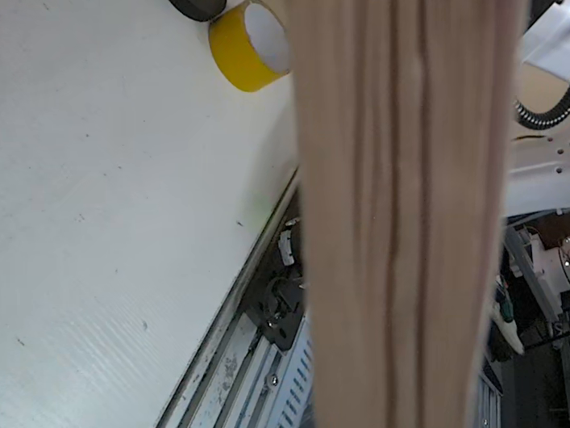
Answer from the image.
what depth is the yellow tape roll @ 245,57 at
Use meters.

Roughly 0.587 m.

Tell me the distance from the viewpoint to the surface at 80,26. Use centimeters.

Roughly 48.0 cm.

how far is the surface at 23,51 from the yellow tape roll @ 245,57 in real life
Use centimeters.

Roughly 21.8 cm.

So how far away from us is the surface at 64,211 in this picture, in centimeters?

Roughly 42.6 cm.

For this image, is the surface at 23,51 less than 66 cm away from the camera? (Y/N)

Y.

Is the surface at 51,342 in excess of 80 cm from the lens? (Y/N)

N.

